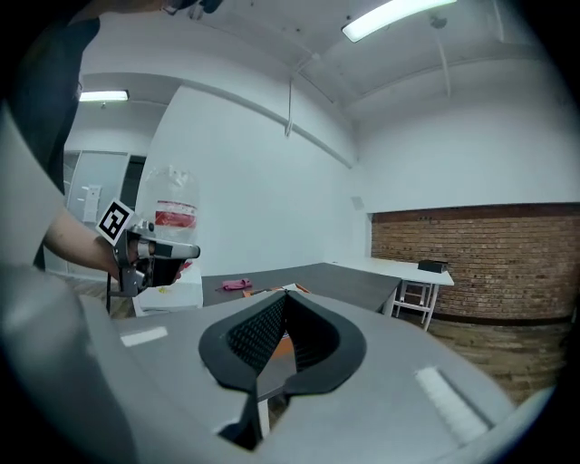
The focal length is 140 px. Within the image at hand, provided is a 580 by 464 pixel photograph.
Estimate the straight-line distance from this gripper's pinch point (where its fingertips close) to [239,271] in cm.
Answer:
90.4

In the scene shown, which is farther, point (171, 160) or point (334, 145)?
point (334, 145)

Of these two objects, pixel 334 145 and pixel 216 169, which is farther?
pixel 334 145

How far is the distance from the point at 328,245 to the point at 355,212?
2.443 feet

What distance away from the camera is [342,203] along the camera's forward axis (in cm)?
162.6

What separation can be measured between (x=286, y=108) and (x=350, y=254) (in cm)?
185.0

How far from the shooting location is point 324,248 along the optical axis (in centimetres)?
141.3

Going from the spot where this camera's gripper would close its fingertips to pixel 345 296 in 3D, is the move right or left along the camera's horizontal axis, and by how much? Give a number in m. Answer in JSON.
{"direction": "right", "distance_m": 0.274}

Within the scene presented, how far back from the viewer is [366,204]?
176.0cm

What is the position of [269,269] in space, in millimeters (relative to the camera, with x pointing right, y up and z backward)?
(-161, -329, -1032)

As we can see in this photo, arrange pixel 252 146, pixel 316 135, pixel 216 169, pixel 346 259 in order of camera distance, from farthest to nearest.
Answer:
1. pixel 346 259
2. pixel 316 135
3. pixel 252 146
4. pixel 216 169

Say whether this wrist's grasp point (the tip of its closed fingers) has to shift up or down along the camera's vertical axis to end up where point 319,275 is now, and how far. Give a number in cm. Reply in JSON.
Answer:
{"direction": "down", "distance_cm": 29.6}

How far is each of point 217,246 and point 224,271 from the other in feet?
0.570

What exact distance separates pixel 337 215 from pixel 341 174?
0.546 metres

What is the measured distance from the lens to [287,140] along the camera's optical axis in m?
1.126

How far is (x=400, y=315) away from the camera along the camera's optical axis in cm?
125.7

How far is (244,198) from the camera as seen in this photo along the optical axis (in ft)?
2.971

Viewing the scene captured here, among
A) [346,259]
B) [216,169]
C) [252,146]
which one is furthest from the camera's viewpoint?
[346,259]

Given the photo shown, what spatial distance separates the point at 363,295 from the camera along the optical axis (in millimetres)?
587

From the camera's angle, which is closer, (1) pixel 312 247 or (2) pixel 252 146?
(2) pixel 252 146

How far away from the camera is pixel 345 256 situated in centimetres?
167.5

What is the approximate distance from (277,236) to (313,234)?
1.299 ft

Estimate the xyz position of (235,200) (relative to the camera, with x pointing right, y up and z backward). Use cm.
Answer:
(-36.8, 17.8, -86.9)

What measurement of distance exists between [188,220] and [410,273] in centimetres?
150.9

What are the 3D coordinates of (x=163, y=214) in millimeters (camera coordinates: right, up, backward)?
(-473, 49, -402)

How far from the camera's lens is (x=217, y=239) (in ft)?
2.707

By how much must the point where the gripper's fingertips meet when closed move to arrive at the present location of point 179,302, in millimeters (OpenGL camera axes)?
(-412, -231, -290)
